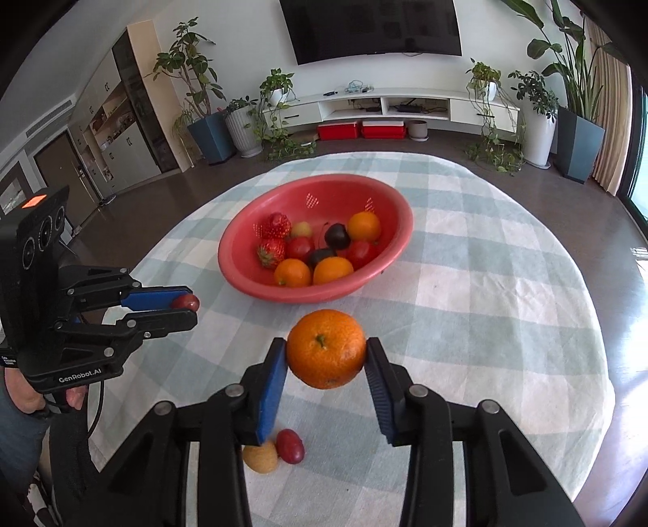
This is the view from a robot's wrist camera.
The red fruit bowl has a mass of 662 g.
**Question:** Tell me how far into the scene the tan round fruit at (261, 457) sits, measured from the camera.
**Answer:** About 13.7 cm

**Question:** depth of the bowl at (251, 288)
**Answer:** About 19.2 cm

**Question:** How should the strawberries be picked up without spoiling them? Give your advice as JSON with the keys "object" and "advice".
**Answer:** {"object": "strawberries", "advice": "Grip them lightly and lift slowly, since they are soft and bruise easily."}

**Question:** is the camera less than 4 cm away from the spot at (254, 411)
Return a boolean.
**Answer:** False

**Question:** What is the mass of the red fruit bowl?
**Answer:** 662 g

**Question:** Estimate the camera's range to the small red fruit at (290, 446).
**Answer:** About 14.6 cm

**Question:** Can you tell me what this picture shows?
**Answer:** Two black grippers with blue pads work over a checked tablecloth, one holding a small red fruit and the other reaching around an orange, with a red bowl of fruit behind them and a living room with plants and a TV in the background.

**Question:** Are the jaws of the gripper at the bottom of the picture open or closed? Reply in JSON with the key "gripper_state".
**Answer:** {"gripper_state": "open"}

